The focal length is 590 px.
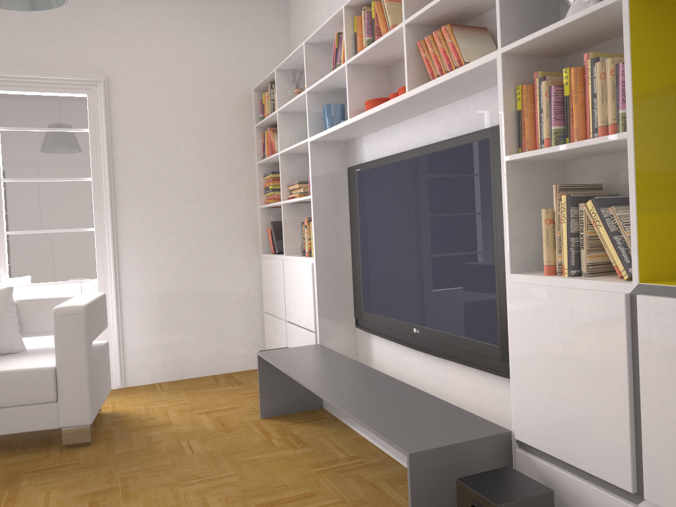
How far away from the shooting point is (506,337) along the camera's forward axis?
2.47 m

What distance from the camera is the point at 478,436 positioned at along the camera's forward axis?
2.13 m

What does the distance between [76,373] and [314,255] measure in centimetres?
162

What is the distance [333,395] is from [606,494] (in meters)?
1.28

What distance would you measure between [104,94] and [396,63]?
2.56m

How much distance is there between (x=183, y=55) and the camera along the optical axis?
4.95 metres

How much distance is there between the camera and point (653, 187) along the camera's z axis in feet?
5.40

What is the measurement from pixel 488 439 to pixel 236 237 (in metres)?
3.41

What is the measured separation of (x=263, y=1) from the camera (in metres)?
5.22

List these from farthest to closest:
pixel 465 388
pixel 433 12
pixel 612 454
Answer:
pixel 465 388
pixel 433 12
pixel 612 454

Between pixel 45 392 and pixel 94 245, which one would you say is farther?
pixel 94 245

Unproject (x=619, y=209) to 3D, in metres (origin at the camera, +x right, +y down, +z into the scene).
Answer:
(0.86, -0.10, 1.78)

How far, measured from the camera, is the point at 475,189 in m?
2.62

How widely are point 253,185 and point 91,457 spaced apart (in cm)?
263

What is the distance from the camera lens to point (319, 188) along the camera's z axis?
157 inches

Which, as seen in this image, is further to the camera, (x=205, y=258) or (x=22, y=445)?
(x=205, y=258)

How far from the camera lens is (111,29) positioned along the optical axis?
15.5 ft

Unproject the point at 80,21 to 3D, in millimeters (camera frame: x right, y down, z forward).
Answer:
(-2040, -1739, 4632)

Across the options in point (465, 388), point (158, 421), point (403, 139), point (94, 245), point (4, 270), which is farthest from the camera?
point (94, 245)

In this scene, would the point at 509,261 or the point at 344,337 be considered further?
the point at 344,337

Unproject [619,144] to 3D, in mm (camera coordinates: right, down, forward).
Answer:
(857, -293, 1782)

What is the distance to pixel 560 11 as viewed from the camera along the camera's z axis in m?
2.21

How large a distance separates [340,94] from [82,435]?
2706 mm
